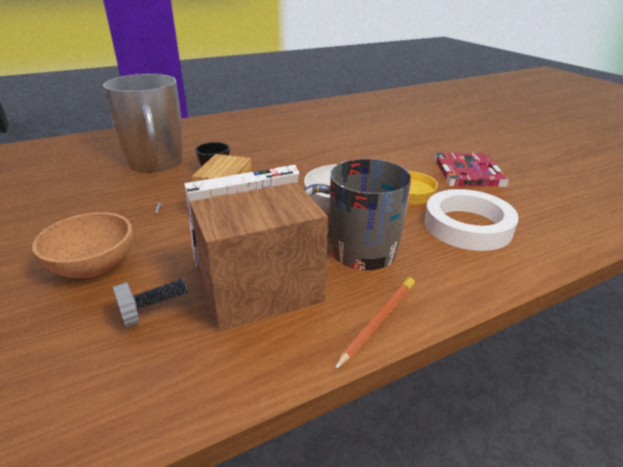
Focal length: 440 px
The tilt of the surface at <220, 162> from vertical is 90°.
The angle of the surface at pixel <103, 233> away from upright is 35°.
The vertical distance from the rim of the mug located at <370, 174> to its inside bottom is 9.3 centimetres.
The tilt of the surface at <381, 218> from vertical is 1°.
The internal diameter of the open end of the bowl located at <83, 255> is 8.7 centimetres.
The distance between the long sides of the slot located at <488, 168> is 2.1 centimetres.
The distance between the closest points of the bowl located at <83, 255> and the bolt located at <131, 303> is 4.4 centimetres.
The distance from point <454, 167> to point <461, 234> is 20.2 centimetres.
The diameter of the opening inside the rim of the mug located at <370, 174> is 8.0 centimetres.
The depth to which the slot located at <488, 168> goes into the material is 0.5 centimetres.
